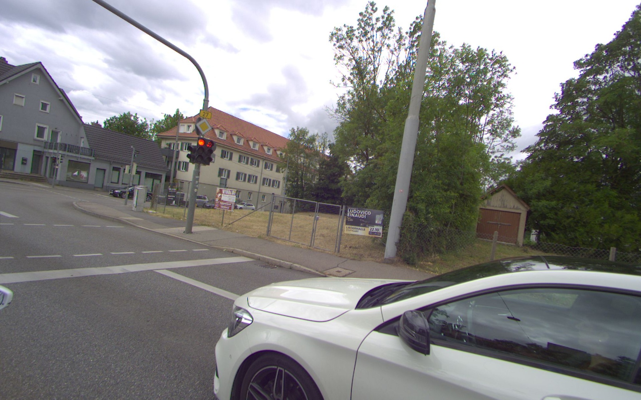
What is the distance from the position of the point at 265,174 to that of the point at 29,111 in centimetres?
3376

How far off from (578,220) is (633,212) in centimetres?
303

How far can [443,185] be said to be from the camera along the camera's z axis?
11.0 m

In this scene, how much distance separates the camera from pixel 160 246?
8.74 m

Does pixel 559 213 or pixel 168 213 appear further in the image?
pixel 559 213

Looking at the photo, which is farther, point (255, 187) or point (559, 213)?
point (255, 187)

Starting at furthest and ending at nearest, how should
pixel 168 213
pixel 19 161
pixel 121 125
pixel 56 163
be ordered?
pixel 121 125 → pixel 19 161 → pixel 56 163 → pixel 168 213

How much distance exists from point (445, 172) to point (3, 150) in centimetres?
4279

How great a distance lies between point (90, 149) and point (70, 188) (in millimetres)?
4513

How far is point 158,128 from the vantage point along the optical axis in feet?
191

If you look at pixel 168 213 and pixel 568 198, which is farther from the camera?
pixel 568 198

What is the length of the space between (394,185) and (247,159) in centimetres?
4835

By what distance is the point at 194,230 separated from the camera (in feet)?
40.0

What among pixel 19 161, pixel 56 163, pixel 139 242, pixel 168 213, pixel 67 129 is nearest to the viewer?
pixel 139 242

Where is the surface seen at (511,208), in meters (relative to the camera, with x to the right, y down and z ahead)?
(12.33, -0.04, 21.47)

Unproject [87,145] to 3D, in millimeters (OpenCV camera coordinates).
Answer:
(-26663, -7004, 37524)

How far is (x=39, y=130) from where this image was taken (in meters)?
35.7

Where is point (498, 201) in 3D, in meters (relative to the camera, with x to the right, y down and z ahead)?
(11.70, -0.49, 21.82)

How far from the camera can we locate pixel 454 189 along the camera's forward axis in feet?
37.8

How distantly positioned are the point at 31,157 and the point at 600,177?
5017cm

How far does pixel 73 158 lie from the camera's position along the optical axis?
34.8m

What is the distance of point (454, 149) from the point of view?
530 inches

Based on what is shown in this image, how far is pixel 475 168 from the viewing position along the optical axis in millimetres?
13360
